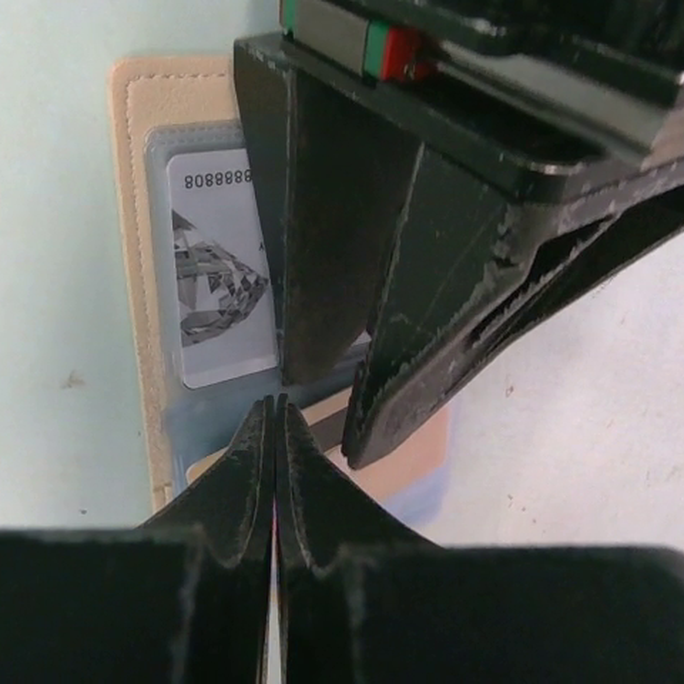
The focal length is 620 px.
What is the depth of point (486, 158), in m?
0.075
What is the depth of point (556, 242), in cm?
9.8
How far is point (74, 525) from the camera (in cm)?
15.4
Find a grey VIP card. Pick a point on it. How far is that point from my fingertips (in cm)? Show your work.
Where the fingertips would meet: at (273, 412), depth: about 14.9 cm
Grey VIP card: at (223, 281), depth: about 14.6 cm
Ahead = object depth - fingertip depth = 14.6 - 14.9 = -0.3 cm
Right of the fingertips: about -1.2 cm
Down from the fingertips: about -3.1 cm
Straight-line distance = sqrt(ahead^2 + right^2 + down^2) = sqrt((-0.3)^2 + (-1.2)^2 + (-3.1)^2) = 3.3 cm
